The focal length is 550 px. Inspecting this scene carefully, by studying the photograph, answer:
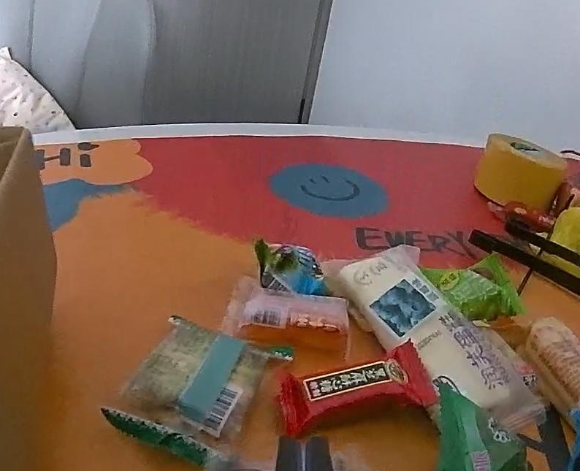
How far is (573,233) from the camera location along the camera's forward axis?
396mm

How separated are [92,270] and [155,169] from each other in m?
0.139

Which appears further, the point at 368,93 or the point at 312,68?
the point at 312,68

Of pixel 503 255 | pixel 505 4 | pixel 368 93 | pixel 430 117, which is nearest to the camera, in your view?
pixel 503 255

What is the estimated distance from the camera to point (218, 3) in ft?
5.817

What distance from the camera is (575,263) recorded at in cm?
38.4

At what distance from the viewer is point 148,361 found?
0.227 meters

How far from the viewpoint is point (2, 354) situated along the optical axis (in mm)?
153

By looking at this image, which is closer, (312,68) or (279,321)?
(279,321)

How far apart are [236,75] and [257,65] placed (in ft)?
0.281

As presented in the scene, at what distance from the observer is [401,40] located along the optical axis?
143.7 centimetres

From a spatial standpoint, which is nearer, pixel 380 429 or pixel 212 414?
pixel 212 414

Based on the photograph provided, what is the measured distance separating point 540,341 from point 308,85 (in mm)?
1884

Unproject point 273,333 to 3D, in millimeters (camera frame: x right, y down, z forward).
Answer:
(-8, 48, 267)

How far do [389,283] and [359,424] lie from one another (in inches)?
3.27

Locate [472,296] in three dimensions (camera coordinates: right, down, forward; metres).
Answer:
(0.104, 0.033, 0.299)

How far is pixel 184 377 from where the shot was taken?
0.219 m

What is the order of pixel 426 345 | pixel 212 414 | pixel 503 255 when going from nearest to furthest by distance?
pixel 212 414 < pixel 426 345 < pixel 503 255

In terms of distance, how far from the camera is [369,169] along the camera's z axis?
483 mm

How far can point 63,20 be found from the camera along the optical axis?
886mm

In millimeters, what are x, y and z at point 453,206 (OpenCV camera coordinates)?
(139, -27, 450)

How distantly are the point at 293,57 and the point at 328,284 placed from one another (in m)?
1.794

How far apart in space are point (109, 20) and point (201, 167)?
606 mm
